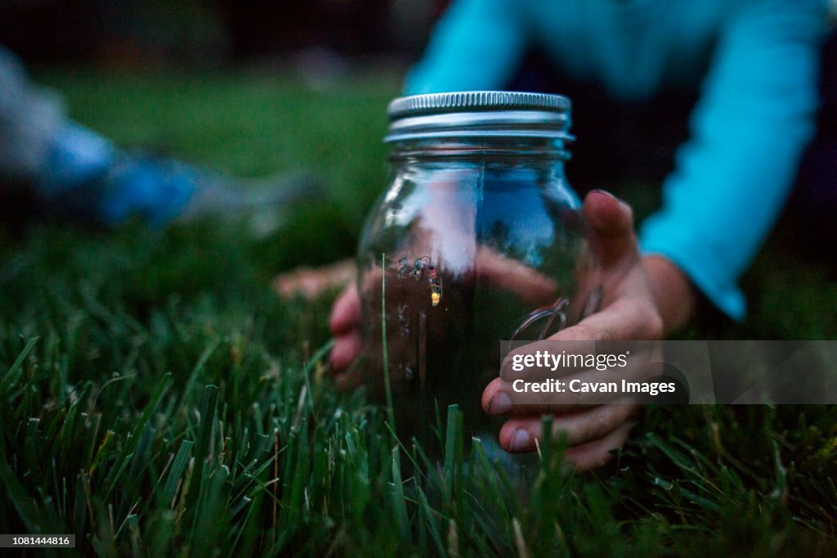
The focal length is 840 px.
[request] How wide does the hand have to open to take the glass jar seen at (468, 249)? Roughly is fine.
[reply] Looks like 10 centimetres.
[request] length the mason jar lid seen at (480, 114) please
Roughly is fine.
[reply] Roughly 7 centimetres.
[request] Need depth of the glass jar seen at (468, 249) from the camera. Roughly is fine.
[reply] About 33 centimetres from the camera.
